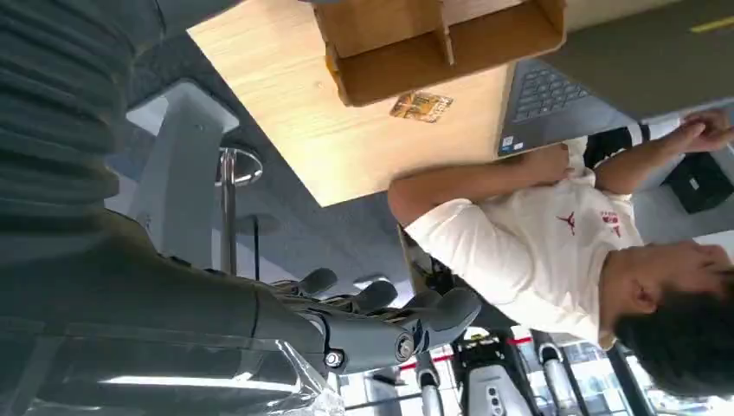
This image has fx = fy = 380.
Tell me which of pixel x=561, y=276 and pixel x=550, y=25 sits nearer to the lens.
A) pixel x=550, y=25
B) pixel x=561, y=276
A) pixel x=550, y=25

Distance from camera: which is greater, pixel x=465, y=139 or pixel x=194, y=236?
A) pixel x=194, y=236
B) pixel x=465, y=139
A) pixel x=194, y=236

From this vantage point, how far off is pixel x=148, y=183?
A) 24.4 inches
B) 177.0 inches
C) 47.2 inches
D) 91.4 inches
C) 47.2 inches

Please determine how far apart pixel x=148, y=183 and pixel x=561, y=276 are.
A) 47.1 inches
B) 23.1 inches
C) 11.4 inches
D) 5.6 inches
A) 47.1 inches

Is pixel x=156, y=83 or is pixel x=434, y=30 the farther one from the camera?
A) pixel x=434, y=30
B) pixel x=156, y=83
B) pixel x=156, y=83

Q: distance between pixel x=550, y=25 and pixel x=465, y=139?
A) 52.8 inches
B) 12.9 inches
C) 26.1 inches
B) 12.9 inches

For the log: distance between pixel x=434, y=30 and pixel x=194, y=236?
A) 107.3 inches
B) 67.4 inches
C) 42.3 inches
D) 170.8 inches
C) 42.3 inches

